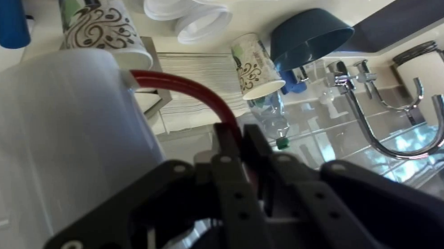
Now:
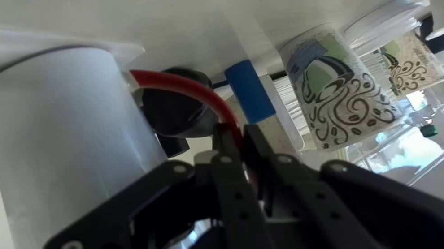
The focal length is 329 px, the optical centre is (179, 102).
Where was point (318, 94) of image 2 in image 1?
[69, 22]
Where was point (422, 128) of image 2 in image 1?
[278, 139]
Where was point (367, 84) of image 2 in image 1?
[110, 16]
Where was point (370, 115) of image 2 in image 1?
[102, 41]
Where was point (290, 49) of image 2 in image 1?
out of view
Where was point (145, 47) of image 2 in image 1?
out of view
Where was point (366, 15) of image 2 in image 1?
out of view
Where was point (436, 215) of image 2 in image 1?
on the gripper
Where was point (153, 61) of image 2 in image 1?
out of view
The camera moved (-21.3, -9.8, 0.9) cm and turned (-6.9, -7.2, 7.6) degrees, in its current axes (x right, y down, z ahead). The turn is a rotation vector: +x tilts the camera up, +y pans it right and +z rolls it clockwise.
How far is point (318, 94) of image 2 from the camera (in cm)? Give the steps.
Same point in image 1: (69, 22)
Lens distortion: small
With the camera's turn undone = (69, 22) rotated by (6.9, 7.2, -7.6) degrees = (98, -5)
Disparity in x = 98 − 318 = -220 px
Pixels from centre = 98 − 179 = -81 px
Depth = (focal length × move right − pixels from centre × move ahead) ÷ disparity = (329 × (-21.3) − (-81) × 0.9) ÷ (-220) = (-7007.7 − (-72.9)) ÷ (-220) = -6934.8 ÷ (-220) = 31.5 cm
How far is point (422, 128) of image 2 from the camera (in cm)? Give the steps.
Same point in image 1: (278, 139)
Lens distortion: small
With the camera's turn undone = (278, 139) rotated by (6.9, 7.2, -7.6) degrees = (326, 83)
Disparity in x = 326 − 422 = -96 px
Pixels from centre = 326 − 179 = 147 px
Depth = (focal length × move right − pixels from centre × move ahead) ÷ disparity = (329 × (-21.3) − 147 × 0.9) ÷ (-96) = (-7007.7 − 132.3) ÷ (-96) = -7140 ÷ (-96) = 74.4 cm
